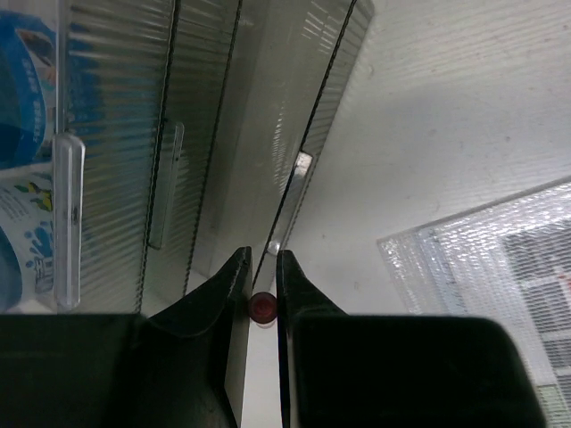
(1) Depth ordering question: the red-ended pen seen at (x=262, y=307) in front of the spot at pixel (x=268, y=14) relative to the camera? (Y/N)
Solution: Y
